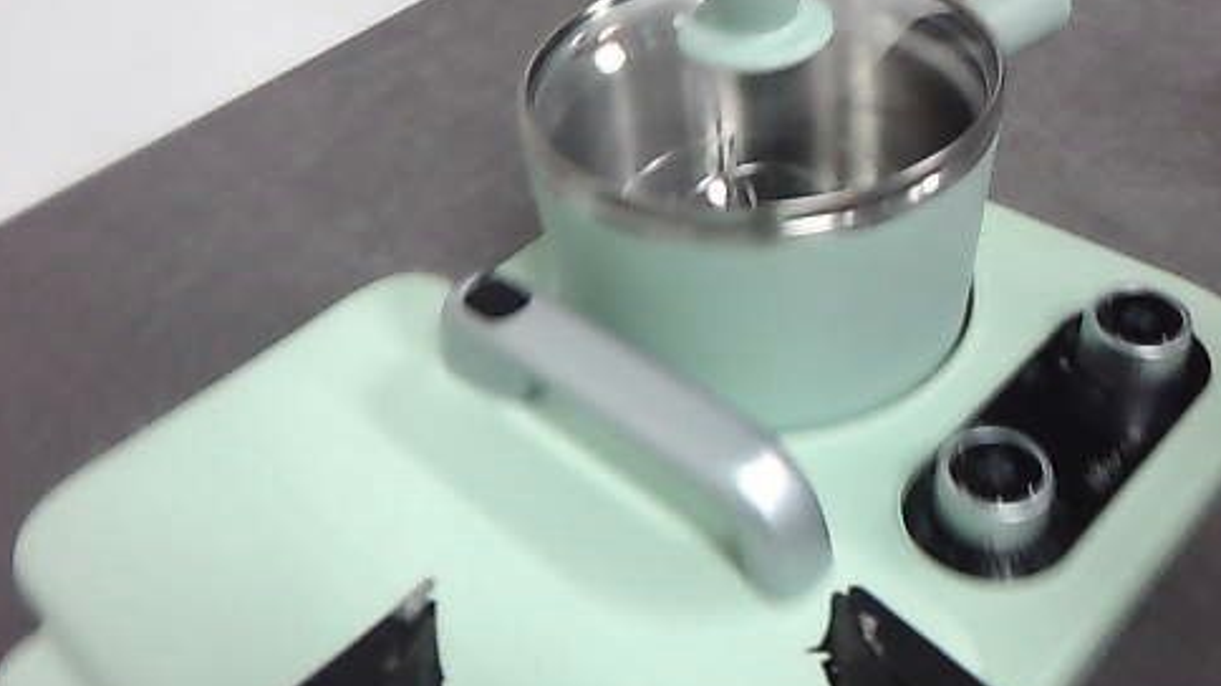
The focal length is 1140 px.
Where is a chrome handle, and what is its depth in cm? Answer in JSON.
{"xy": [642, 432], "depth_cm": 29.7}
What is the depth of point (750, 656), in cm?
28.7
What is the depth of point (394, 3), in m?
0.758
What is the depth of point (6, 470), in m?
0.492
